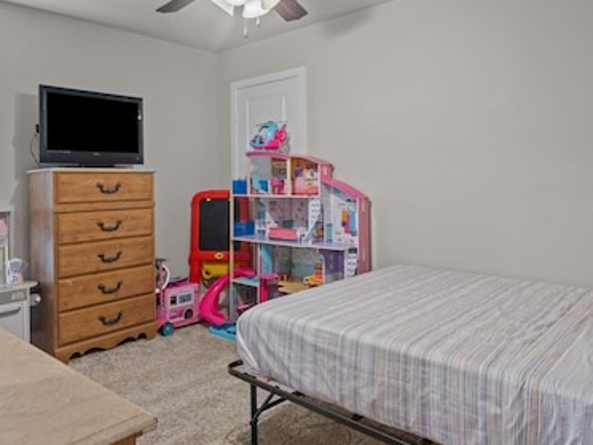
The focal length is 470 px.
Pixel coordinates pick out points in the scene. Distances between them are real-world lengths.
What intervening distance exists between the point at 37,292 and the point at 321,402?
2216mm

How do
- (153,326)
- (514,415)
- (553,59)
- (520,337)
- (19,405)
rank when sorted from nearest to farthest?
(19,405)
(514,415)
(520,337)
(553,59)
(153,326)

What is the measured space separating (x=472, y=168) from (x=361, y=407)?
191cm

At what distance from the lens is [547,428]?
1.50 meters

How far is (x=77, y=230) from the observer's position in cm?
329

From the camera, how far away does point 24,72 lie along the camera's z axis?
3.40 m

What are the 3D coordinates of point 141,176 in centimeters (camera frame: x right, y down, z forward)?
(-123, -37, 367)

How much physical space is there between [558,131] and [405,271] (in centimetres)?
124

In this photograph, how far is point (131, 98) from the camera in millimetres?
3758

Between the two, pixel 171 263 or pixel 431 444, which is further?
pixel 171 263

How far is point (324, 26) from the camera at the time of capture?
12.5 ft

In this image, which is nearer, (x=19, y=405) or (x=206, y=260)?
(x=19, y=405)

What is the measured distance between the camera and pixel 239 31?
4.00m

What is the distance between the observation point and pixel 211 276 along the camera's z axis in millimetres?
4376

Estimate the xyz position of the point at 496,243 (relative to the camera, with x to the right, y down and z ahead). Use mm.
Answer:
(1277, 122, 3124)

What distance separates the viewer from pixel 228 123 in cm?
464

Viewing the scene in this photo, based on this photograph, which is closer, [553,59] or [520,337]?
[520,337]

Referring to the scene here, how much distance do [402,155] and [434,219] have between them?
1.70ft

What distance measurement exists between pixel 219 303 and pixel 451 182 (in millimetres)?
2312

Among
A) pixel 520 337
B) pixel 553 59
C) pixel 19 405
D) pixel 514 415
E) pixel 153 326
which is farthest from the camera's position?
pixel 153 326

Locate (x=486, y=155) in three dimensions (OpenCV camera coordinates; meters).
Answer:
(1.23, -0.44, 3.12)

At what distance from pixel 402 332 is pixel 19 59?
330 centimetres

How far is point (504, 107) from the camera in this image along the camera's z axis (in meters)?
3.01
